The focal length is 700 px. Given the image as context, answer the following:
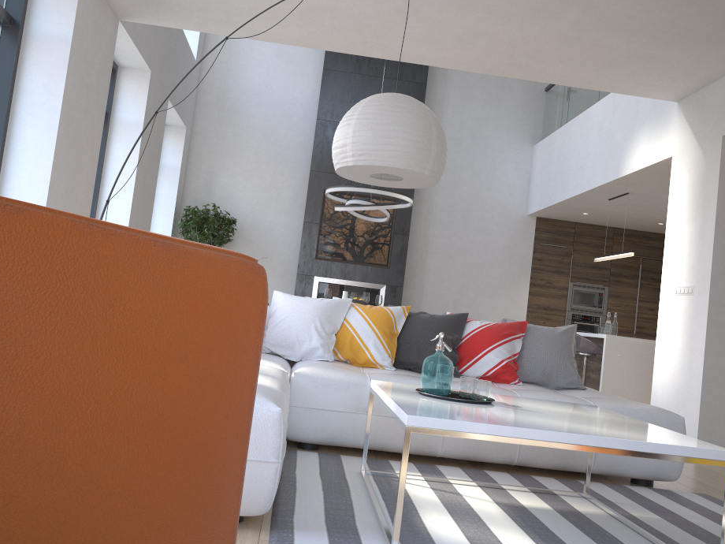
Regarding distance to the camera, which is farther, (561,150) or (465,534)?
(561,150)

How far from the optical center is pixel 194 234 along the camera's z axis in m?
9.19

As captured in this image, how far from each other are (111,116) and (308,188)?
3204 millimetres

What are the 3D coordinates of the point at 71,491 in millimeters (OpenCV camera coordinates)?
(-261, 196, 625)

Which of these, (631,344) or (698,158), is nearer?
(698,158)

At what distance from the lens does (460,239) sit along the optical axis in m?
10.2

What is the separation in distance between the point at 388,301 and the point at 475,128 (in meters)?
2.91

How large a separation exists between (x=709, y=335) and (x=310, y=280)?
544cm

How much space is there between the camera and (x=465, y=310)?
10.2 metres

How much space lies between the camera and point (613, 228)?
412 inches

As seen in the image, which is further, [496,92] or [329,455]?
[496,92]

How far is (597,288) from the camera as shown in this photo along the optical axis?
10.8m

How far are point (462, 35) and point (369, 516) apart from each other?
403 centimetres

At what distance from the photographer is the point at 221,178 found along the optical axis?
9.98m

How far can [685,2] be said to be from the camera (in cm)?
454

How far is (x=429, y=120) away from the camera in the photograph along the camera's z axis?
11.3 feet

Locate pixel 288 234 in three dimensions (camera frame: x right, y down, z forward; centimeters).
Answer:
(-106, -54, 1002)

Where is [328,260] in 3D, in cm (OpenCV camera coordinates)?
(-48, -16, 971)

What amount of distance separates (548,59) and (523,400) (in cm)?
352

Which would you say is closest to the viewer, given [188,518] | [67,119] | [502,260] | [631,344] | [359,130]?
[188,518]

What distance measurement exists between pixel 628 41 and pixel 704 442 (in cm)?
370

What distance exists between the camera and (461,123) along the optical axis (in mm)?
10347

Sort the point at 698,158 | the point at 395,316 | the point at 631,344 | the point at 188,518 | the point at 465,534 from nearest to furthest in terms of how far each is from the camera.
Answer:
the point at 188,518, the point at 465,534, the point at 395,316, the point at 698,158, the point at 631,344
